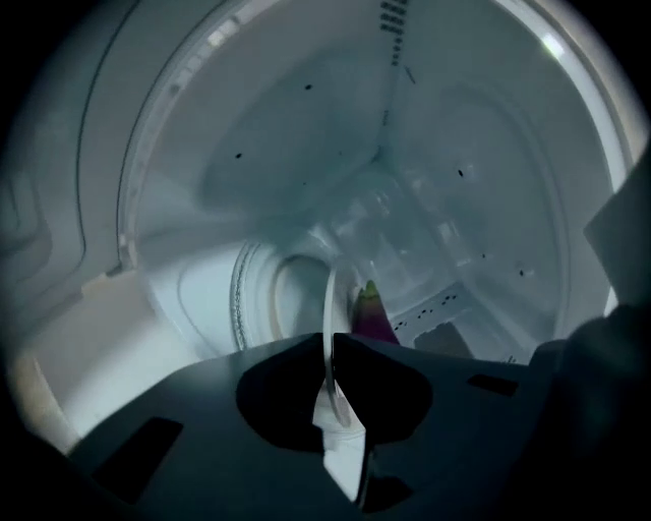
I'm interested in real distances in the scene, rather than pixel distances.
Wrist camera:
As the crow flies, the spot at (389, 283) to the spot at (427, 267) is 8.3 centimetres.
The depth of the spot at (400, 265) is 28.2 centimetres.
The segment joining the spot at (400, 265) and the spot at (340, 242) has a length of 12.6 centimetres.
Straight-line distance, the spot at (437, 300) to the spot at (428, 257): 9.0 centimetres.
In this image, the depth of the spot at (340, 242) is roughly 28.3 centimetres.
